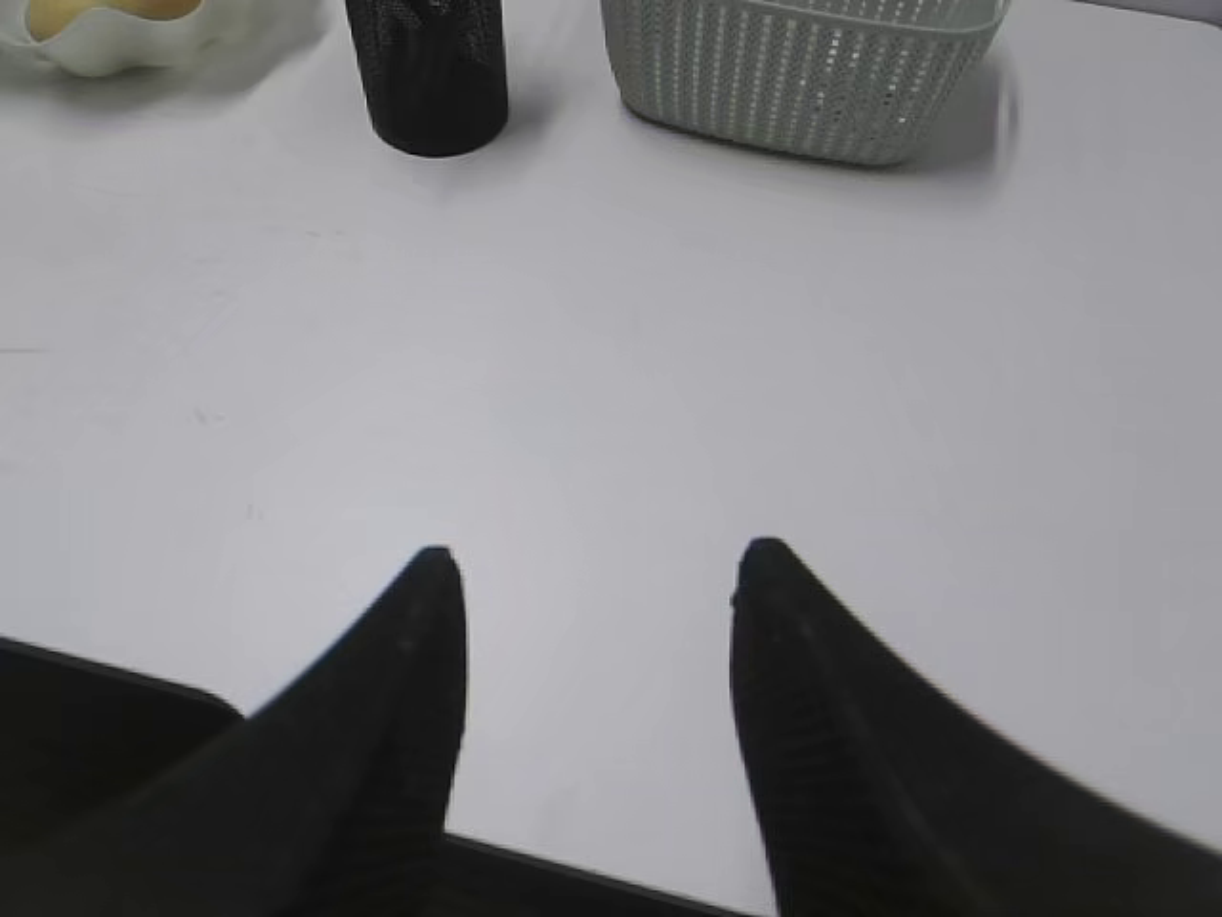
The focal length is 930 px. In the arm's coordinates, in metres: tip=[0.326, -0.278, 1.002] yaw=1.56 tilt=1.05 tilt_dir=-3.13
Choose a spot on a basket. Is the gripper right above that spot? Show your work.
Basket: at (846, 81)
Where the gripper would land: (619, 906)
Gap right in the picture ~ 0.116 m
Gap up in the picture ~ 0.341 m
Picture right, in the arm's axes = (cos(yaw), sin(yaw)) = (cos(1.56), sin(1.56)) = (0.011, 1.000)
Picture up, in the arm's axes = (-sin(yaw), cos(yaw)) = (-1.000, 0.011)
Move = gap right * picture right + gap up * picture up = 0.116 * (0.011, 1.000) + 0.341 * (-1.000, 0.011) = (-0.340, 0.120) m
New position = tip + move = (0.326, -0.278) + (-0.340, 0.120) = (-0.014, -0.158) m
Distance to move = sqrt((-0.340)**2 + 0.120**2) = 0.361 m
Lined up (within 0.02 m)? 0.361 >= 0.02, so no
